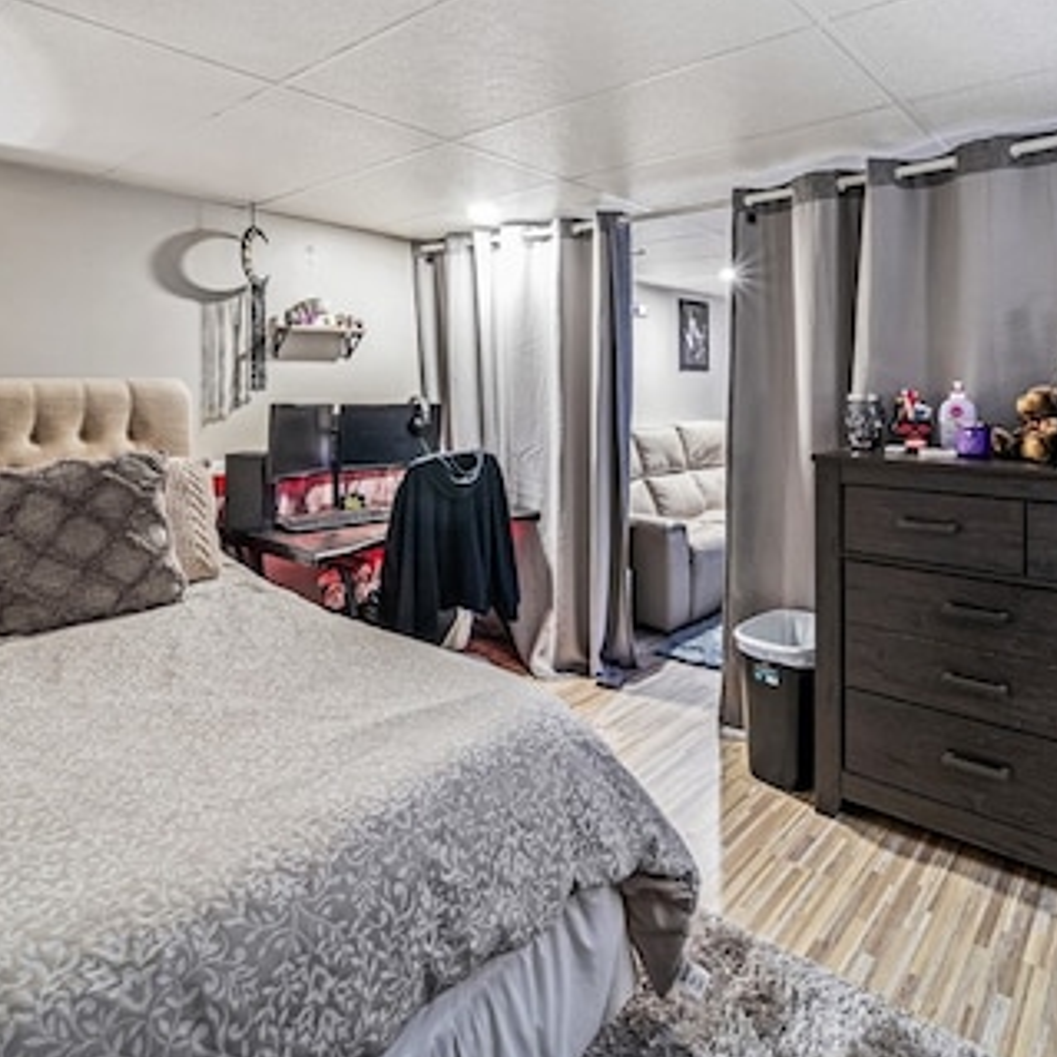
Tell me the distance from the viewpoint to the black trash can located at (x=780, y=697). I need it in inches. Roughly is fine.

About 83in.

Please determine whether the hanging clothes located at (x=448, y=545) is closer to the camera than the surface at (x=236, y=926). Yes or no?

no

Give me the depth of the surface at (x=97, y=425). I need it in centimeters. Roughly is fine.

Somewhere near 221cm.

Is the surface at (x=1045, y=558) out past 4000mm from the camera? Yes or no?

no

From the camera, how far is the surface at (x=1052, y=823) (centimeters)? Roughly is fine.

171cm from the camera.

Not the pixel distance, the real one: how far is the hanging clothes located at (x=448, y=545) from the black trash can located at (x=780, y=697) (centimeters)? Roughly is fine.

They're about 95cm apart.

